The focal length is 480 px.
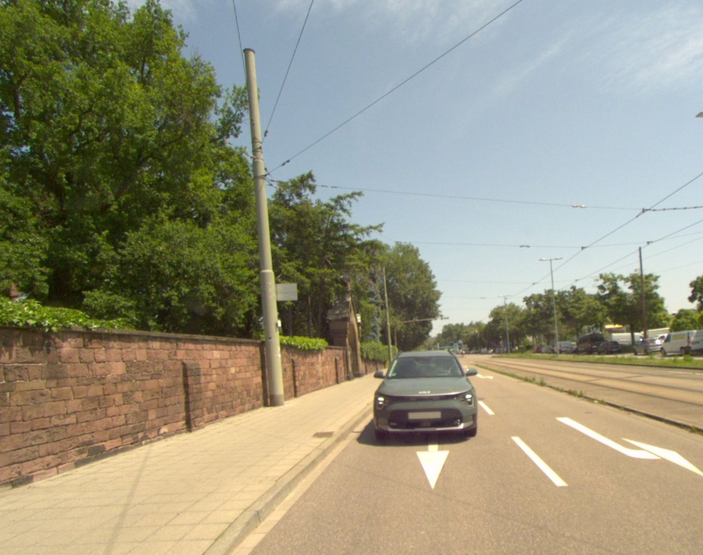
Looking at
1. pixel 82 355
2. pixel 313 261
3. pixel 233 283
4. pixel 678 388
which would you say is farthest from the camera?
pixel 313 261

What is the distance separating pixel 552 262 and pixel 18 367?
4666cm

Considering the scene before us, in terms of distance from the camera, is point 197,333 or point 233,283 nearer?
point 233,283

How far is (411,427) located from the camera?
288 inches

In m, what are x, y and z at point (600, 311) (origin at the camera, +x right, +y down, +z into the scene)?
(32.52, 4.12, 57.20)

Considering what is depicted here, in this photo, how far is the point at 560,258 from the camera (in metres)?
46.1

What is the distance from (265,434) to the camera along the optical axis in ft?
31.7

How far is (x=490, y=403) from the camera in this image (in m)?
13.6

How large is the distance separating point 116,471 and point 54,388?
4.81 ft

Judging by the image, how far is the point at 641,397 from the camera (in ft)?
39.0

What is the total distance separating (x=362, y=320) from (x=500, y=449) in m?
24.9

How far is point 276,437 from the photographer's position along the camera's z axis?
30.6ft

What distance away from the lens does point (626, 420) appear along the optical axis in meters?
9.16

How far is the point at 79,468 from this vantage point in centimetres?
715

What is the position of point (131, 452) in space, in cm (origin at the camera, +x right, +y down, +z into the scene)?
(-355, 294, 829)

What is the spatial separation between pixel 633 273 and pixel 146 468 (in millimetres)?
52899

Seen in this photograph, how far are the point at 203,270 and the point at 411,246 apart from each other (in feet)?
175

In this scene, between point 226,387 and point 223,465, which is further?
point 226,387

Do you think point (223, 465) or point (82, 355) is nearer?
point (223, 465)

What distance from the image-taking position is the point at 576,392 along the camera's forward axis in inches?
569

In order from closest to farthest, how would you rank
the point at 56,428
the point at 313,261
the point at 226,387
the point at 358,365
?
the point at 56,428 → the point at 226,387 → the point at 313,261 → the point at 358,365

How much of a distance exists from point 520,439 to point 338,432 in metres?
3.60

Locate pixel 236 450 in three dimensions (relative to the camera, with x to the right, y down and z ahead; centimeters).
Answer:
(-193, 300, 835)
